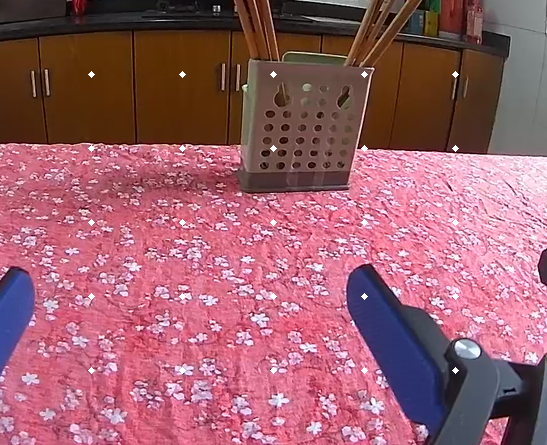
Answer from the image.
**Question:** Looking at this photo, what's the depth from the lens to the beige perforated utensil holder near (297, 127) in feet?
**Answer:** 1.3

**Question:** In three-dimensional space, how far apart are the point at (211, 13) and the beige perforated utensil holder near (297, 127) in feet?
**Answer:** 4.1

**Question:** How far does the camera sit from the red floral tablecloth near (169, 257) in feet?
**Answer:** 1.0

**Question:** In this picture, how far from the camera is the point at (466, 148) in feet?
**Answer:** 6.3

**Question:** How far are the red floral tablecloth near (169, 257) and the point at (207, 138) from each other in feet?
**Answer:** 4.2

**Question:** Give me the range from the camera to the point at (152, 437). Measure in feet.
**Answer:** 0.6

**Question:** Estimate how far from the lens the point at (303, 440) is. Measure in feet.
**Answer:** 0.6

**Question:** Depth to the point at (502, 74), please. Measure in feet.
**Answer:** 5.7

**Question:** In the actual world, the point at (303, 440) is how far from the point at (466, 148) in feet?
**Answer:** 6.9

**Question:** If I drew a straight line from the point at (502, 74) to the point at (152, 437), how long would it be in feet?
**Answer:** 7.4

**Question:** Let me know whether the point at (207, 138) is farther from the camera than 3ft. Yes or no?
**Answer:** yes

